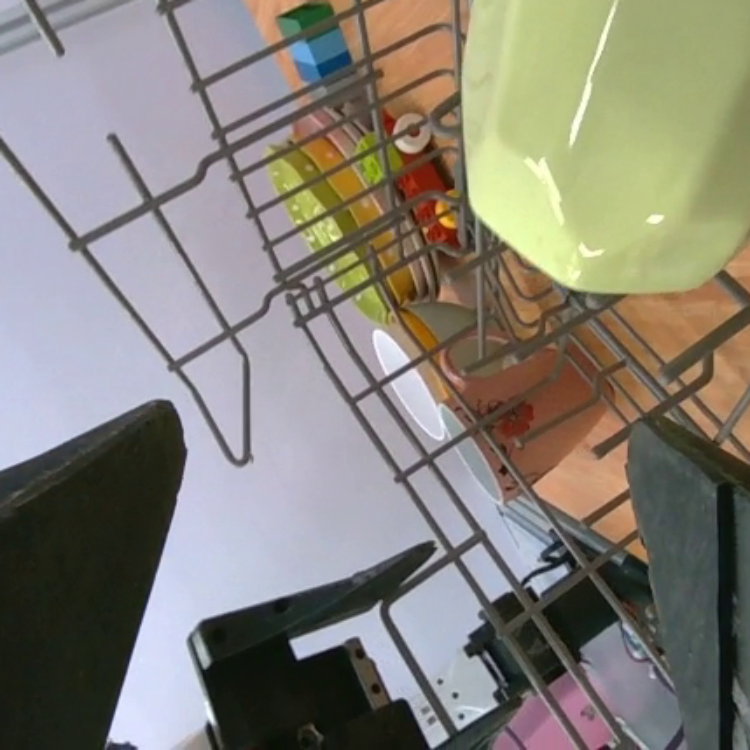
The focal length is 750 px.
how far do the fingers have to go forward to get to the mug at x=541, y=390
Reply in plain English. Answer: Looks like 20.6 cm.
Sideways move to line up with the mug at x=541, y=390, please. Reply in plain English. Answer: Something like 7.7 cm to the right.
